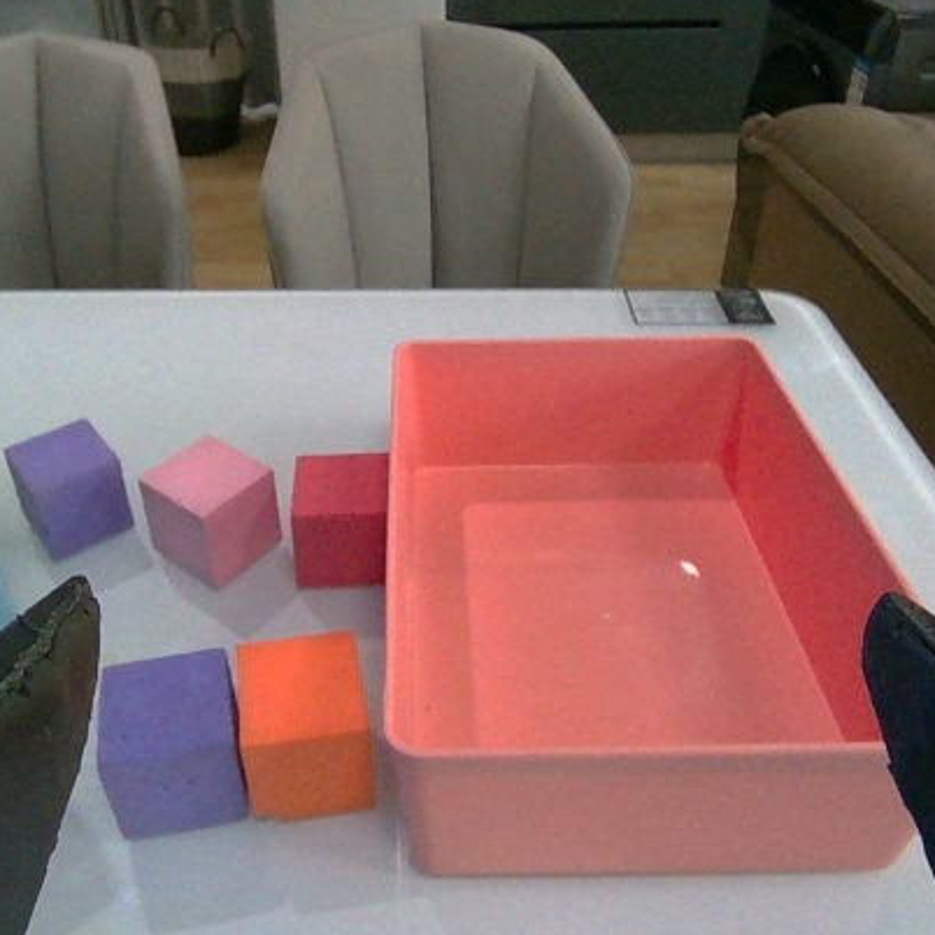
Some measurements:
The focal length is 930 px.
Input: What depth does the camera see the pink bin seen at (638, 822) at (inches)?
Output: 15.2 inches.
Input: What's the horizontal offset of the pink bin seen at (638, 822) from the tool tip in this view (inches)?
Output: 3.5 inches to the right.
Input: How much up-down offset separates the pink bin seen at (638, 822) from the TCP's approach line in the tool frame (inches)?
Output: 10.8 inches down.
